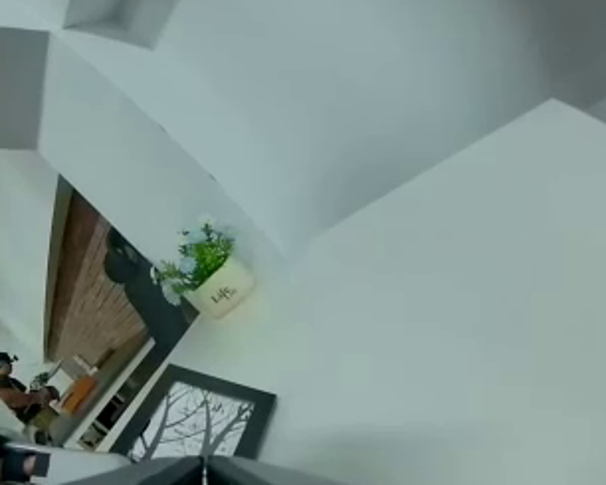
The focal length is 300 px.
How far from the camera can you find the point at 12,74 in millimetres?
486

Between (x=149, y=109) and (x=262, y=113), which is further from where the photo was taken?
(x=262, y=113)

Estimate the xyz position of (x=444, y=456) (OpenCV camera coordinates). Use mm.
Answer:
(78, 99, 127)

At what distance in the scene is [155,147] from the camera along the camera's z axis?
579 millimetres

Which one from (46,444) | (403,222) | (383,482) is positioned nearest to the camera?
(383,482)

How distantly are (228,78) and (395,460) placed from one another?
2.371 ft

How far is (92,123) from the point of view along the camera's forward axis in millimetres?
586

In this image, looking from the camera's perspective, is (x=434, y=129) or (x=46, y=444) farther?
(x=434, y=129)

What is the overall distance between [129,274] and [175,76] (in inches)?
27.83

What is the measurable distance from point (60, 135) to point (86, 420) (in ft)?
3.886

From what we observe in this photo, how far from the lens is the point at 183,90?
0.659 m

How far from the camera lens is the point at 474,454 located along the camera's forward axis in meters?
0.119

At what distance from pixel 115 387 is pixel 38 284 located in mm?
1034

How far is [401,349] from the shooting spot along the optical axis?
0.215 meters

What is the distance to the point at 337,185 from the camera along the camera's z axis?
69.2 cm

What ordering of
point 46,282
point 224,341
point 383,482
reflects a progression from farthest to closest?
point 46,282 > point 224,341 > point 383,482

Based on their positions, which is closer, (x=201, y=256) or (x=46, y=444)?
(x=46, y=444)

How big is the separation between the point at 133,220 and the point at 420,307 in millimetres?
736

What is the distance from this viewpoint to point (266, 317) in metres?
0.432

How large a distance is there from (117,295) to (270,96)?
1354 millimetres

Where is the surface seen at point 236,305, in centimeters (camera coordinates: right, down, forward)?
(-12.6, 12.1, 56.5)

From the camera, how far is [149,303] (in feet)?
3.375

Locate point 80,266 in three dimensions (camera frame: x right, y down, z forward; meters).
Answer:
(-1.215, 0.078, 1.368)
